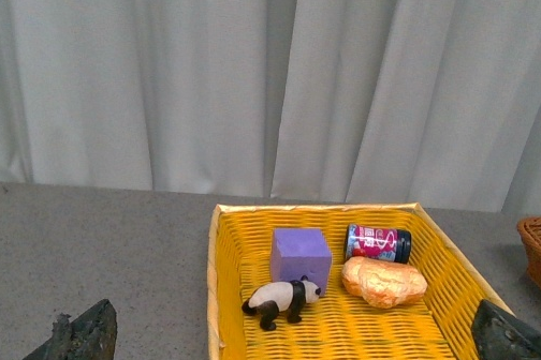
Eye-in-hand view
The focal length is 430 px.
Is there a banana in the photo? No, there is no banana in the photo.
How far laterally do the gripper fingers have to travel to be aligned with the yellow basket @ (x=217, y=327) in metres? left 0.039
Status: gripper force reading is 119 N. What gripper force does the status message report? The status message reports a gripper force of 119 N.
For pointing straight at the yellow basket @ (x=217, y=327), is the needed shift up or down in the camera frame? down
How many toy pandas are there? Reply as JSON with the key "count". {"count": 1}
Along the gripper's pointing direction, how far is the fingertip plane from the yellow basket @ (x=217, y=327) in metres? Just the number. 0.208
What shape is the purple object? The purple object is shaped like a cube.
